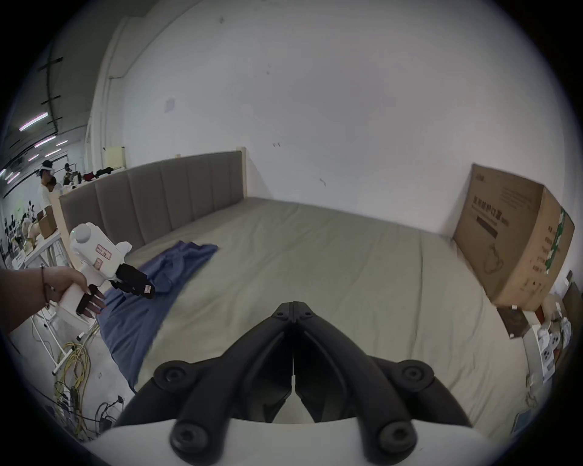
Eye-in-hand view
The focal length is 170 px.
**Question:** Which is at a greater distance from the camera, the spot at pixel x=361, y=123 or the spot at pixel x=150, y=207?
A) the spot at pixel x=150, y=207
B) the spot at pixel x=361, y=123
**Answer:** B)

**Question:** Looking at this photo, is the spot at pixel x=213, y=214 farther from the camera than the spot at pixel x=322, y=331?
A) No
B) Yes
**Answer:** B)

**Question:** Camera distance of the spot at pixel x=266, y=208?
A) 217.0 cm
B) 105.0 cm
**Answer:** B)

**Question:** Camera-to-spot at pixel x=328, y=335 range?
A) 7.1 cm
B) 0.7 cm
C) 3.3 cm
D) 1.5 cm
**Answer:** A)

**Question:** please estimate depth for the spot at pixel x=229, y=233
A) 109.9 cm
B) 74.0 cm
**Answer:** B)

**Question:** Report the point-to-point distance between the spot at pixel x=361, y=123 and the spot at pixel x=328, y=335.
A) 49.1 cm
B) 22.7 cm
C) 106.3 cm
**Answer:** C)

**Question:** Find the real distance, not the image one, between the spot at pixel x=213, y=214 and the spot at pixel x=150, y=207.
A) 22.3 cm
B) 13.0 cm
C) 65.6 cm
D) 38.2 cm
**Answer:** D)

